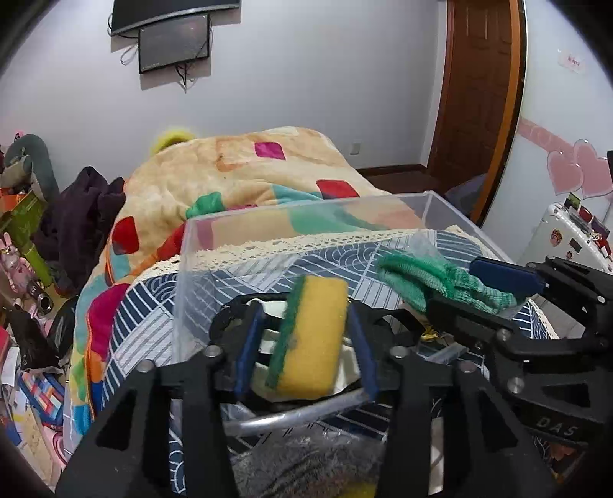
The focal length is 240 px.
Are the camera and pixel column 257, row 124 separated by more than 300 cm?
No
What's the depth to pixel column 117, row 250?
42 cm
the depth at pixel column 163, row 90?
91 cm
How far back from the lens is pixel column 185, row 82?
94 cm
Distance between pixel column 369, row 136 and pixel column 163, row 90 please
152 cm
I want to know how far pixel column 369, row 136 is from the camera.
170 cm
